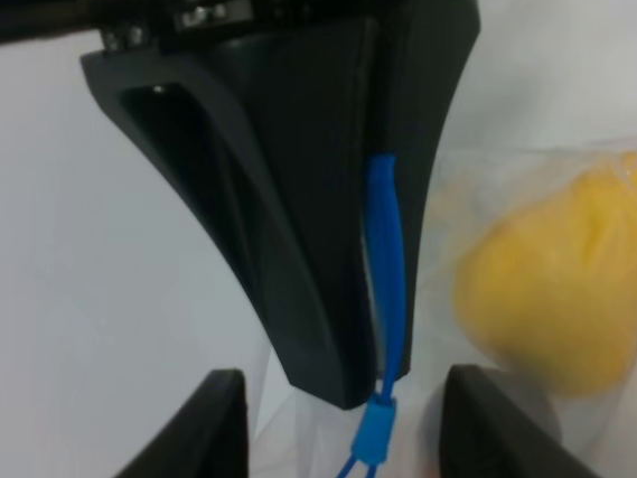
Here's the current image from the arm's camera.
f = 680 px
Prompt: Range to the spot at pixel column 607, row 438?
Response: 0.222 metres

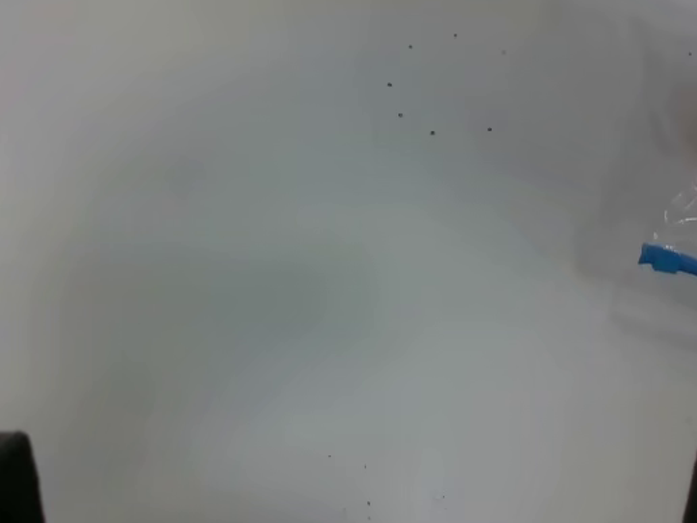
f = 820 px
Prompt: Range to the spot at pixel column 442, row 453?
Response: 0.385 metres

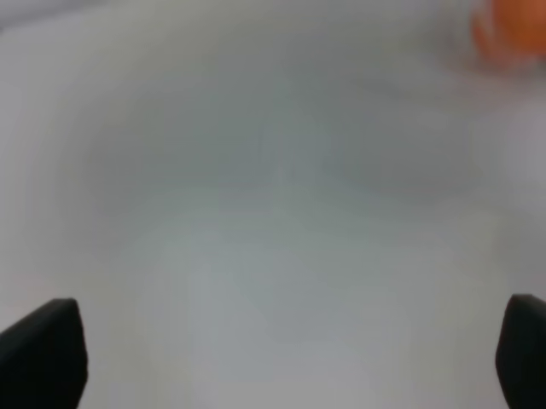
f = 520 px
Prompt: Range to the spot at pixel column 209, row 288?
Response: 0.452 metres

